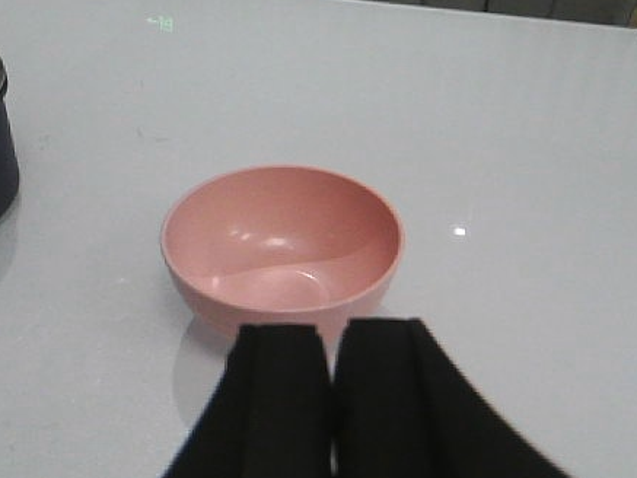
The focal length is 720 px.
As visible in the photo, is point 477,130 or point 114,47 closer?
point 477,130

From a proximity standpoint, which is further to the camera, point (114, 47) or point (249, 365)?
point (114, 47)

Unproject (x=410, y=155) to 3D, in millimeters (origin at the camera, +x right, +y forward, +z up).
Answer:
(75, 585, 69)

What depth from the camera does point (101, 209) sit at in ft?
1.667

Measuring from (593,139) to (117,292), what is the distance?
1.377ft

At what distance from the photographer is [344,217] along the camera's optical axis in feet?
1.476

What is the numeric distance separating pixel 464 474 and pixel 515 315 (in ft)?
1.234

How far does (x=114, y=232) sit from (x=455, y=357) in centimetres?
23.9

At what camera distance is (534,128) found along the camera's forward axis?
0.630m

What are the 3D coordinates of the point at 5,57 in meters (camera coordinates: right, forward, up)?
(-0.313, 0.709, 0.182)

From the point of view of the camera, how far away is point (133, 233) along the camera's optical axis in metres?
0.487

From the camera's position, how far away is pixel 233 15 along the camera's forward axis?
824 mm

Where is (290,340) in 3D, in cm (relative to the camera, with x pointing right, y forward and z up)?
(-0.4, 10.7, -1.5)

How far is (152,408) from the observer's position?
0.374 m

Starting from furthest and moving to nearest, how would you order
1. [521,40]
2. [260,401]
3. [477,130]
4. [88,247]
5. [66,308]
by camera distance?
[521,40] > [477,130] > [88,247] > [66,308] > [260,401]

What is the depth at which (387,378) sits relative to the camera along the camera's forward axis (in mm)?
102

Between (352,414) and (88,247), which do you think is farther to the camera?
(88,247)

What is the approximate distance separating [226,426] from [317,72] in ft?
2.125

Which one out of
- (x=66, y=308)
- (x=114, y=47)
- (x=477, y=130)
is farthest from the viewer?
(x=114, y=47)

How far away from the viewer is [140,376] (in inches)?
15.36

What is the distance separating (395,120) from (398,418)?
1.828 ft

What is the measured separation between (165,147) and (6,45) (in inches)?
11.00

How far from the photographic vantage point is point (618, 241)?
19.84 inches
